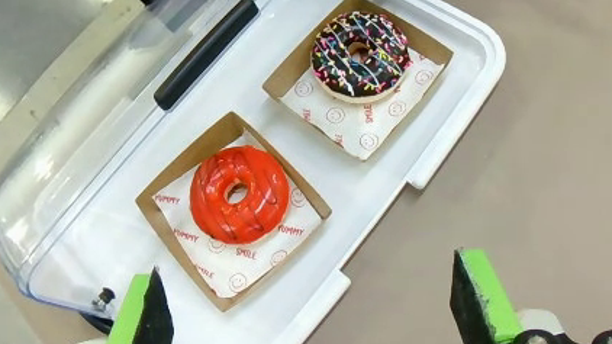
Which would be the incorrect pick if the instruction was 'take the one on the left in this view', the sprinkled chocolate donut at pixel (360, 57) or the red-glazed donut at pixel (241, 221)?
The sprinkled chocolate donut.
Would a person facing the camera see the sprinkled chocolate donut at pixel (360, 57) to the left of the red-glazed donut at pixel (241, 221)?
Yes.
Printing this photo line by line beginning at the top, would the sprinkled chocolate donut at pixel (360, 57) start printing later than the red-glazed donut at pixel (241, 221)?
No.
